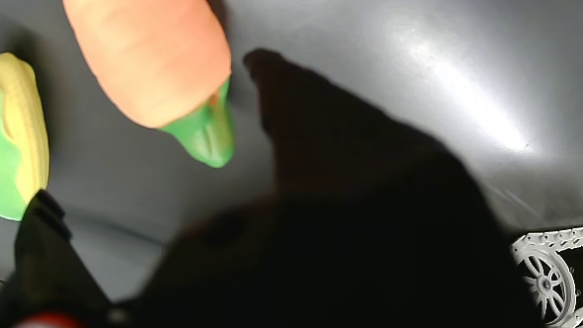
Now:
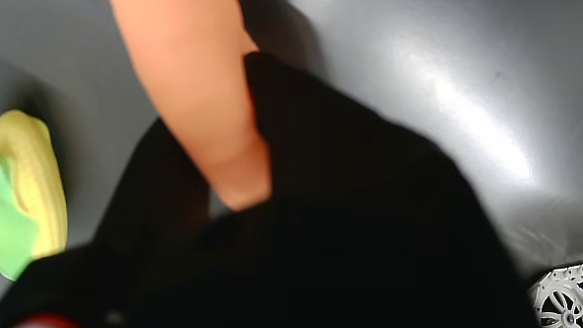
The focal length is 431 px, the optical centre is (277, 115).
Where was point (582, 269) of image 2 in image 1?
[560, 235]
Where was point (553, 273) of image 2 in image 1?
[528, 236]
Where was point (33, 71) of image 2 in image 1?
[23, 21]
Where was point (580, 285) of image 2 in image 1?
[559, 252]
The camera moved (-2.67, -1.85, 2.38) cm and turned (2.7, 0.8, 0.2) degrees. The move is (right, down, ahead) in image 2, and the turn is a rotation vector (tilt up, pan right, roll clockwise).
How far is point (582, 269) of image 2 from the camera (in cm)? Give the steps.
Same point in image 1: (560, 235)
Lens distortion: too large to triangulate
Estimated depth ≈ 30.9 cm
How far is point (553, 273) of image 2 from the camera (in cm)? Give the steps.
Same point in image 1: (528, 236)
Lens distortion: too large to triangulate
Estimated depth ≈ 29.9 cm
